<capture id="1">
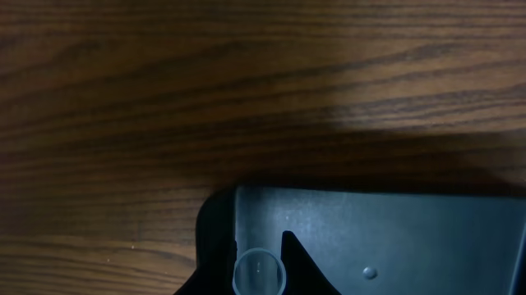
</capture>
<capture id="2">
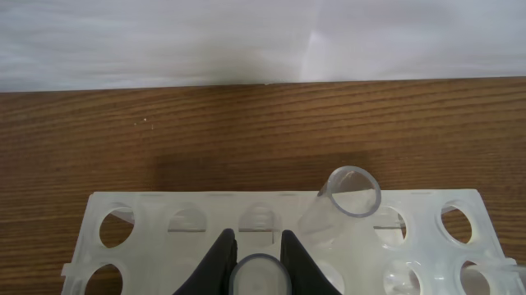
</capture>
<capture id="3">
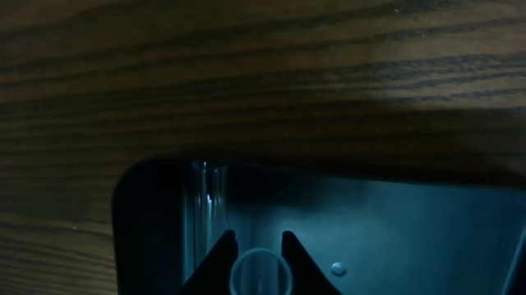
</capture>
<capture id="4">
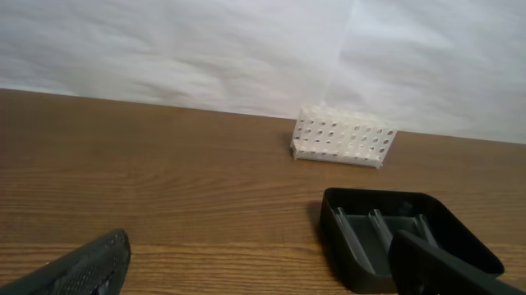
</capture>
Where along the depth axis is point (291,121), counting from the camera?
25.9 inches

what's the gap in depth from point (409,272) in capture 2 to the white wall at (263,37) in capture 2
4.2 inches

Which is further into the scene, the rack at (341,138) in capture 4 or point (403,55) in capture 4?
point (403,55) in capture 4

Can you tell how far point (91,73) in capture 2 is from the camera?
9.8 inches

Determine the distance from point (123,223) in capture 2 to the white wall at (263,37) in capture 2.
7.3 inches

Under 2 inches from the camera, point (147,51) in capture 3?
no

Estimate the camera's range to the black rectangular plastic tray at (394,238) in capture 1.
5.8 inches

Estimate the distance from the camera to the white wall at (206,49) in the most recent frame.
22.2 inches

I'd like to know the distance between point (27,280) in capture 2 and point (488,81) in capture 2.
17.5 inches

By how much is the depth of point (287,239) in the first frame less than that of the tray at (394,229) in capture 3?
1.6 inches

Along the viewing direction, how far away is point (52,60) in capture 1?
6.0 inches

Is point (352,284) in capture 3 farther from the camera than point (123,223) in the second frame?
no

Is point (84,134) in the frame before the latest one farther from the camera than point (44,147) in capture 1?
no

